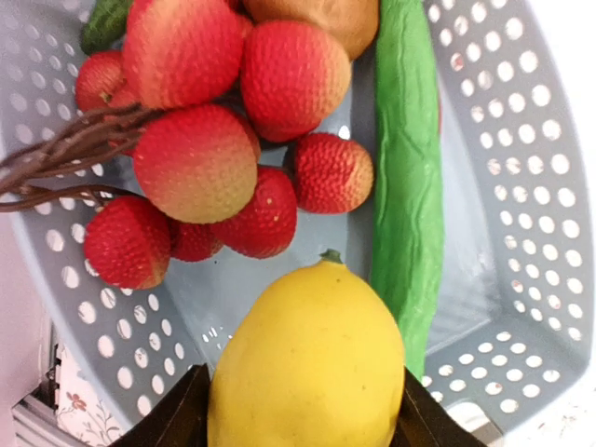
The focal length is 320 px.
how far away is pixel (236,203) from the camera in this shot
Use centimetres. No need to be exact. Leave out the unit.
9
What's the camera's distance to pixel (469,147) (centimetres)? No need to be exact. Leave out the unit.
16
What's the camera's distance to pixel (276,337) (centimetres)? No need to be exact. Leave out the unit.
7
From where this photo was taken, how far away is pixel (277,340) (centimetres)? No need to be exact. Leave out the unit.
7
